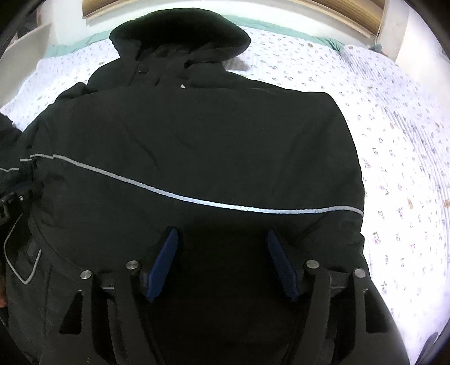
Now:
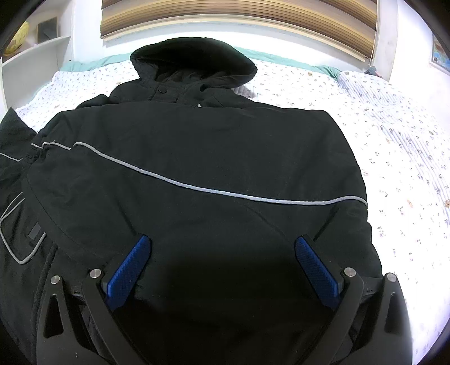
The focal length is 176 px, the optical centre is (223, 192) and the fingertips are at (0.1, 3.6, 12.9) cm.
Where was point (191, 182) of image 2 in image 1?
[174, 190]
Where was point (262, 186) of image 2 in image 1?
[250, 194]
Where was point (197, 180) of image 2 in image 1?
[179, 188]
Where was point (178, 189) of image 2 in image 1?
[159, 198]
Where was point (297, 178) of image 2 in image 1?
[290, 184]
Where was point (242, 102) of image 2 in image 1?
[232, 81]
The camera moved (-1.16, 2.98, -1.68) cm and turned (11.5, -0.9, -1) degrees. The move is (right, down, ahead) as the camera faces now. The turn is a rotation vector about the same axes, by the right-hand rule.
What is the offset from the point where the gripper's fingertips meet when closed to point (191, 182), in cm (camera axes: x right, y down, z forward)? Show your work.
Same point in image 1: (174, 190)
Lens distortion: small
Corrected for the turn = (174, 190) rotated by (-11.5, 0.9, 1) degrees = (176, 225)
Disparity in y = 225 − 182 = 43 px
Pixels from centre = 225 − 192 = 33 px
Depth = (focal length × move down − pixels from centre × move ahead) / disparity = (176 × 2.98 − 33 × (-1.68)) / 43 = (524.48 − (-55.44)) / 43 = 579.92 / 43 = 13.5 cm
Right of the camera = (x − centre x) × depth / focal length = (191 − 223) × 13.5 / 176 = -2.5 cm
Down from the camera = (y − centre y) × depth / focal length = (182 − 192) × 13.5 / 176 = -0.8 cm
Offset = (right, down, depth) − fingertips = (-2.5, -0.8, 13.5) − (0.1, 3.6, 12.9) = (-2.6, -4.4, 0.6) cm
Between the fingers? no
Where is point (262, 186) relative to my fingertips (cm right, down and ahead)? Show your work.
Same point in image 1: (250, 194)
Lens distortion: small
Corrected for the turn = (250, 194) rotated by (-11.5, 0.9, 1) degrees = (253, 230)
Disparity in y = 230 − 186 = 44 px
Pixels from centre = 230 − 192 = 38 px
Depth = (focal length × move down − pixels from centre × move ahead) / disparity = (176 × 2.98 − 38 × (-1.68)) / 44 = (524.48 − (-63.84)) / 44 = 588.32 / 44 = 13.4 cm
Right of the camera = (x − centre x) × depth / focal length = (262 − 223) × 13.4 / 176 = 3.0 cm
Down from the camera = (y − centre y) × depth / focal length = (186 − 192) × 13.4 / 176 = -0.5 cm
Offset = (right, down, depth) − fingertips = (3.0, -0.5, 13.4) − (0.1, 3.6, 12.9) = (2.9, -4.1, 0.5) cm
Between the fingers? no
